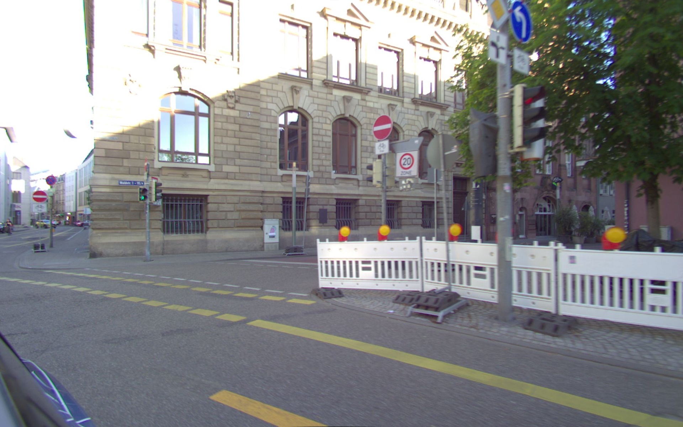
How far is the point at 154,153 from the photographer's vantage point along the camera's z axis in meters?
16.1

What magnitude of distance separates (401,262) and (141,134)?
1405cm

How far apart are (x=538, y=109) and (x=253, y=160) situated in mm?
15112

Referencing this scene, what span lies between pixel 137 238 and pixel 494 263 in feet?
49.0

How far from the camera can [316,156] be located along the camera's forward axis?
20.0m

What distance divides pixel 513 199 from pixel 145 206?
14.4 meters

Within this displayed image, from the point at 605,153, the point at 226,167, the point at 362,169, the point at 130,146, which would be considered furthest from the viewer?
the point at 362,169

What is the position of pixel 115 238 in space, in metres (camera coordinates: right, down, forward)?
(-9.39, 1.09, 15.12)

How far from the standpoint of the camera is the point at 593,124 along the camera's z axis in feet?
25.8

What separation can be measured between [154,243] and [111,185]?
2.94 metres

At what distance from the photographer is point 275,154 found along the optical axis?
18930 mm

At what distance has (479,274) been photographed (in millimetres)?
9503

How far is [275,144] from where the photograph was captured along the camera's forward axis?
18.9 m

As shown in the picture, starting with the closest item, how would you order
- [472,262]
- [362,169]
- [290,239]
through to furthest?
[472,262] → [290,239] → [362,169]

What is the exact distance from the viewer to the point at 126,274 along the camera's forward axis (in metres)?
9.83

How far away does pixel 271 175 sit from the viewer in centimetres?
1876

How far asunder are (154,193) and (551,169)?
1247 inches

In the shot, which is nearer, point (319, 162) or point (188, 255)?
point (188, 255)

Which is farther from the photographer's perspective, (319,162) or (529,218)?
(529,218)

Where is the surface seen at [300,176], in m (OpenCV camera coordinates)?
(-2.00, -1.91, 19.62)

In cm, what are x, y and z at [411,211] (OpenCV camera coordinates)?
(488, -3, 2310)

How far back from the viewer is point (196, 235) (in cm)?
1662

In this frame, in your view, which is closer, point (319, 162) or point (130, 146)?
point (130, 146)
